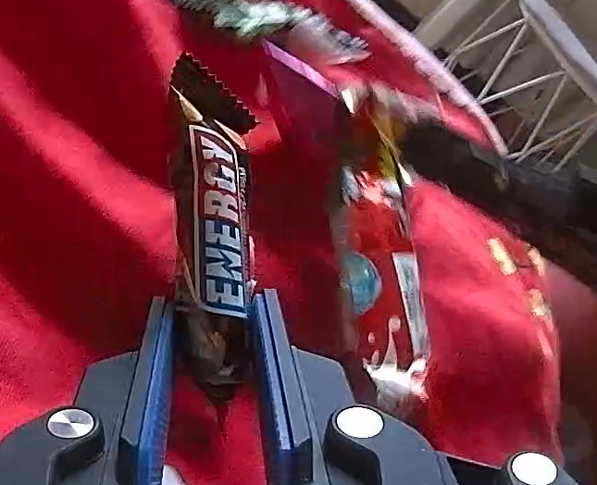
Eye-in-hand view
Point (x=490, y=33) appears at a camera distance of 1110 millimetres.
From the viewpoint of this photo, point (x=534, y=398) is 211 millimetres away.
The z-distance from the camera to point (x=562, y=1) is 1175 millimetres.
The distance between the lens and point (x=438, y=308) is 188 millimetres.
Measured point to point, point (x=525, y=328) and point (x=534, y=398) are 29 millimetres apart.
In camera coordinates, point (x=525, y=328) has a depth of 222 millimetres.
